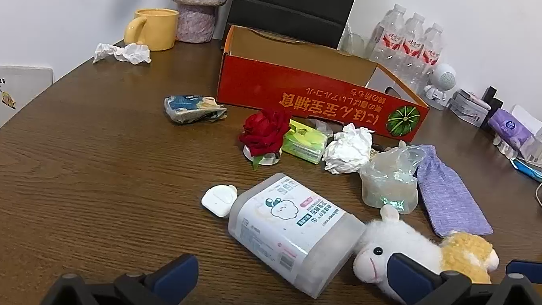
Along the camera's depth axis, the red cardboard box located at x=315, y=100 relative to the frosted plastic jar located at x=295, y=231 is farther.
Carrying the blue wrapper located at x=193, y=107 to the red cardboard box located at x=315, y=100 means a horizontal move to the right in the frame.
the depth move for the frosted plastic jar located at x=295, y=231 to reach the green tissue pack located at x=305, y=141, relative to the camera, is farther
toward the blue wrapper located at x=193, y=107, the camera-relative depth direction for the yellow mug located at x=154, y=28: closer
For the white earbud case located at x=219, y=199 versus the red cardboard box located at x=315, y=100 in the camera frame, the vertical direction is down.
